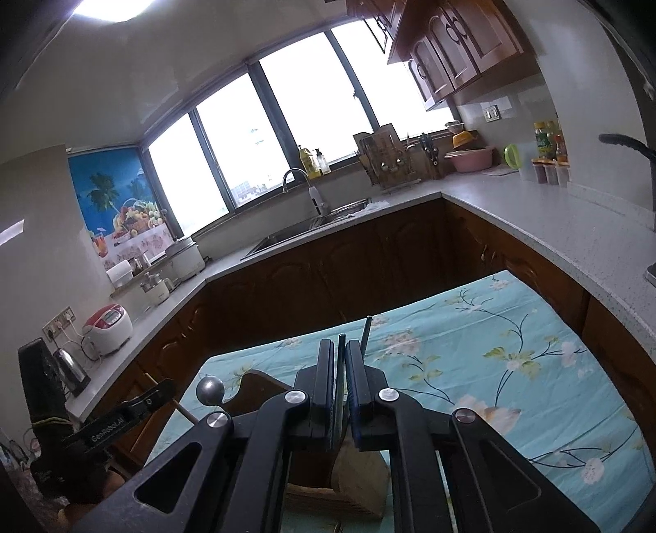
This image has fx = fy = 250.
<question>Of the two, the spot at (176, 426) and the ball-ended utensil @ (210, 390), which one is farther back? Use a full sentence.</question>
<answer>Between the spot at (176, 426) and the ball-ended utensil @ (210, 390), the one lying at greater depth is the spot at (176, 426).</answer>
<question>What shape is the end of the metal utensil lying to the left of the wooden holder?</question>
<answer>Its end is rounded, like a ball or bowl.</answer>
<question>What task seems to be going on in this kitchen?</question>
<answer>A gripper seems to be handling utensils in or near a wooden holder on the cloth-covered table.</answer>
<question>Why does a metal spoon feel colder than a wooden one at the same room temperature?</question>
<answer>Metal conducts heat away from your hand faster than wood does.</answer>
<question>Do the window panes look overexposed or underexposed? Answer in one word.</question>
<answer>Overexposed</answer>
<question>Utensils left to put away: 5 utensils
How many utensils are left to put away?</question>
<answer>5 utensils are left.</answer>
